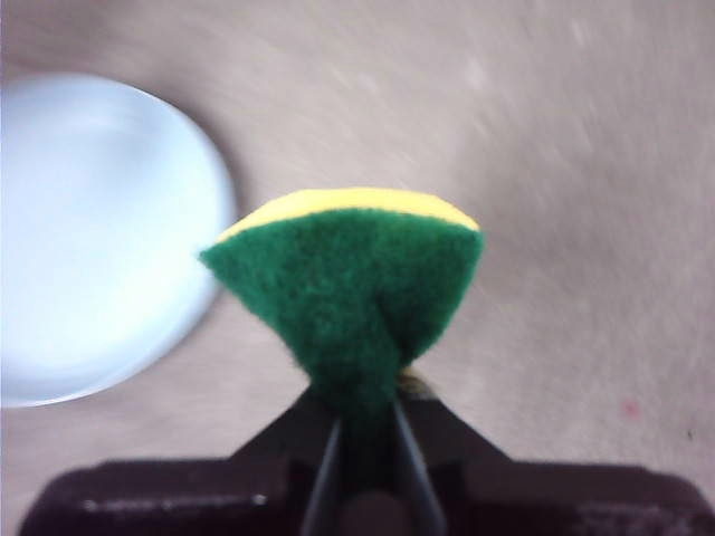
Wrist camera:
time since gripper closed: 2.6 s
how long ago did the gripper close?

2.6 s ago

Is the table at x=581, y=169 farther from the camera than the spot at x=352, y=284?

yes

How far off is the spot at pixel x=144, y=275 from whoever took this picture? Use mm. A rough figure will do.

approximately 306 mm

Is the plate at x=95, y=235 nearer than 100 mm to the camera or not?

no

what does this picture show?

A gripper holds a folded sponge above a brownish grey surface, with a pale round dish off to the left.

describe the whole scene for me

A dark gripper at the bottom is pinching a green and yellow sponge. A pale, round plate-like object sits at the left, cut off by the edge of the view. The surface underneath is a blurry brownish grey with a small reddish spot at the lower right.

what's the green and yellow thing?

It's a scrubbing sponge with a green scouring side.

